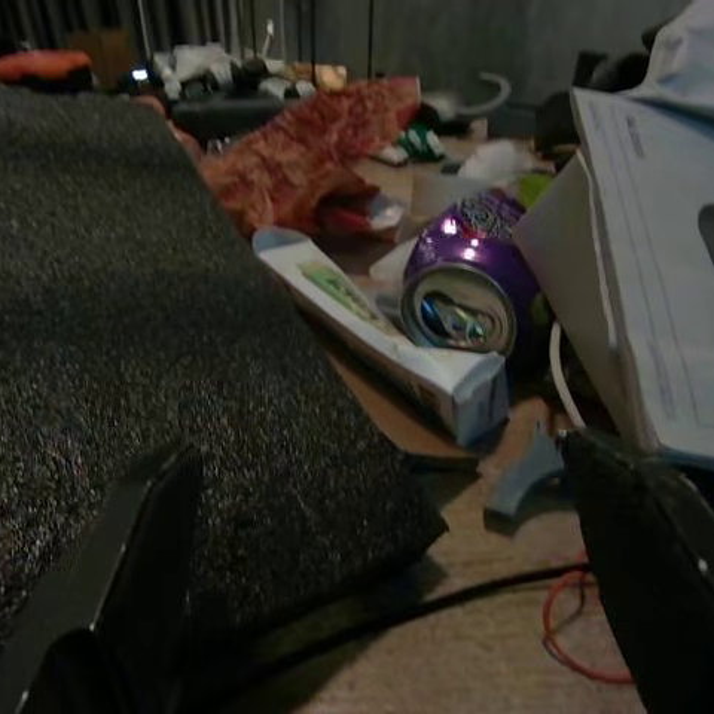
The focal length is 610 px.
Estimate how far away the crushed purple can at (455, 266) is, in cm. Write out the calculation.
True size ~ 5.3 cm
Edges: (410, 256), (537, 285)
Size in pixels = sqrt((537 - 410)**2 + (285 - 256)**2) = 130 px
Depth = focal length * true size / size in pixels = 610 * 5.3 / 130 = 24.9 cm
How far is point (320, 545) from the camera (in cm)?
15.2
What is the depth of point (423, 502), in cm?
17.6
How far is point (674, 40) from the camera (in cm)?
22.6
